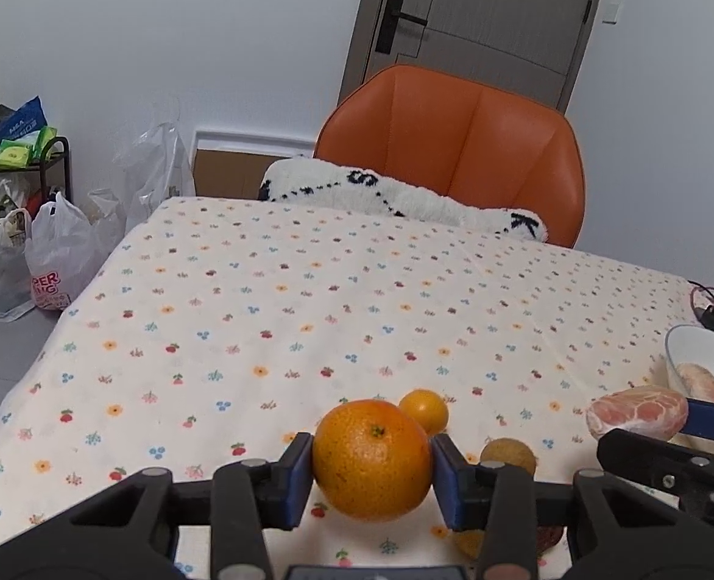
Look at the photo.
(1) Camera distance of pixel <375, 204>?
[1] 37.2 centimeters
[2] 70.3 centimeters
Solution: 2
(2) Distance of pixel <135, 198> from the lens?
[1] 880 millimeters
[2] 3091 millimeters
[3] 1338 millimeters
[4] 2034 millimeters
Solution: 3
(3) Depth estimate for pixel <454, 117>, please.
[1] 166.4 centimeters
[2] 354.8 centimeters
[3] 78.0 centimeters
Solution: 3
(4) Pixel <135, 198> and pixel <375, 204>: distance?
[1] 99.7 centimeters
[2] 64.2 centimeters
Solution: 1
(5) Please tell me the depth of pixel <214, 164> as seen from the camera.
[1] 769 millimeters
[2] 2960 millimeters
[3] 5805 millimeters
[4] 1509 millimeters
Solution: 4
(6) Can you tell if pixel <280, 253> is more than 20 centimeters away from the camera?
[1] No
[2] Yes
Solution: 2
